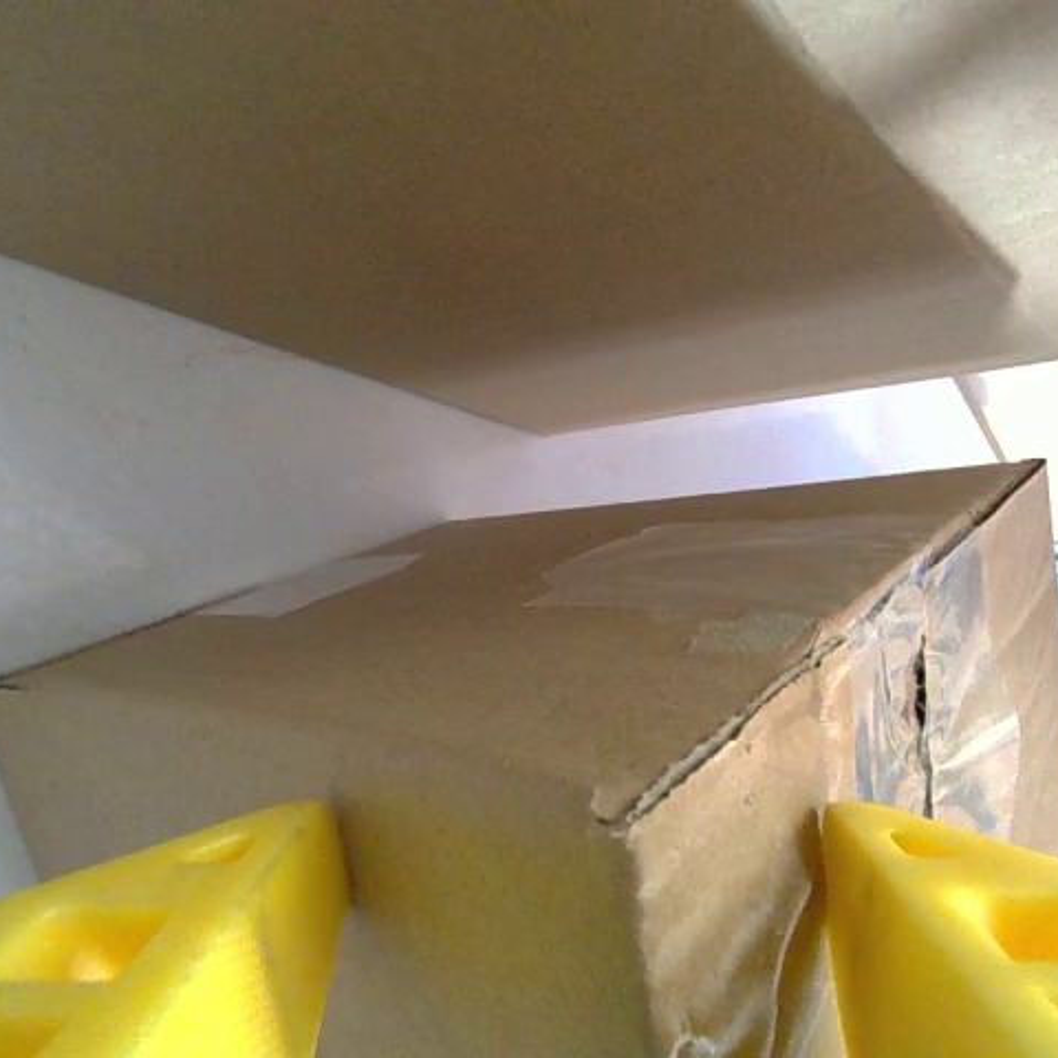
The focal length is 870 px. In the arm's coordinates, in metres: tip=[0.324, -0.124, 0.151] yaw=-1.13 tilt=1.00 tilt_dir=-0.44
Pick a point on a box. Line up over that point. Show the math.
Box: at (578, 726)
Where the gripper would land: (571, 850)
Offset right in the image ≈ -0.008 m
Offset up in the image ≈ 0.015 m
Image right, in the arm's axes = (cos(yaw), sin(yaw)) = (cos(-1.13), sin(-1.13)) = (0.427, -0.904)
Image up, in the arm's axes = (-sin(yaw), cos(yaw)) = (0.904, 0.427)
Move = offset right * image right + offset up * image up = -0.008 * (0.427, -0.904) + 0.015 * (0.904, 0.427) = (0.010, 0.014) m
Target = tip + move = (0.324, -0.124) + (0.010, 0.014) = (0.334, -0.110) m
Length of the move = sqrt(0.010^2 + 0.014^2) = 0.017 m
Lined up already (within 0.02 m)? 0.017 < 0.02, so yes
